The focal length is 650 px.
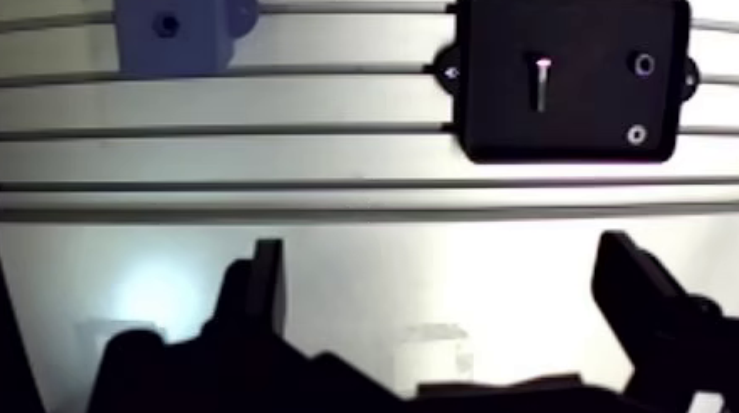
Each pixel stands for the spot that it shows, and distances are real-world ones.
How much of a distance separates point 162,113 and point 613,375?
52.7 centimetres

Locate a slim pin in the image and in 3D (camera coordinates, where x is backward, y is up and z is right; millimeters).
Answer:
[541, 83], at (-507, 99, 141)

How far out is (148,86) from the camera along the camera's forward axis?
0.505 metres

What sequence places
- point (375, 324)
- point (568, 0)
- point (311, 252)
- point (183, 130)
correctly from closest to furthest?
point (568, 0)
point (183, 130)
point (311, 252)
point (375, 324)

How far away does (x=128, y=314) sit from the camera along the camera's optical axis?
1.902 feet

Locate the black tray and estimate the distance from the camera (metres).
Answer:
(494,10), 0.490 metres

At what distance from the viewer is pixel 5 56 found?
48.3cm

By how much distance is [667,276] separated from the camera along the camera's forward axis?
0.145m

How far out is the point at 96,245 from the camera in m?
0.549

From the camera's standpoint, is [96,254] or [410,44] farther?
[96,254]

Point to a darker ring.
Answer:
(647,66)

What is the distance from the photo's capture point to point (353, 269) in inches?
22.62

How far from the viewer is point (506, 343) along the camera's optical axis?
62.1 cm

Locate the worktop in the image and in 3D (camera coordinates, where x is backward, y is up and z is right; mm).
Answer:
(377,156), at (-541, 41, 6)

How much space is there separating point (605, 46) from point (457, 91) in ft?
0.443

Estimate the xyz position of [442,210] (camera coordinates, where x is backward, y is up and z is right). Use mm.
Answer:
(-565, -4, 64)

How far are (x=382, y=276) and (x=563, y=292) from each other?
0.179m

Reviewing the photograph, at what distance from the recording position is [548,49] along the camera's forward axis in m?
0.505

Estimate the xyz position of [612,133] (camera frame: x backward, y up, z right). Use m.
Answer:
(-0.539, 0.062, 0.215)

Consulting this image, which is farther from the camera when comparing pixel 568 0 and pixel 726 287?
pixel 726 287

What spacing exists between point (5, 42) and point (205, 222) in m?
0.239

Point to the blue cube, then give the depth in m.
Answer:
(177,19), 0.426 m
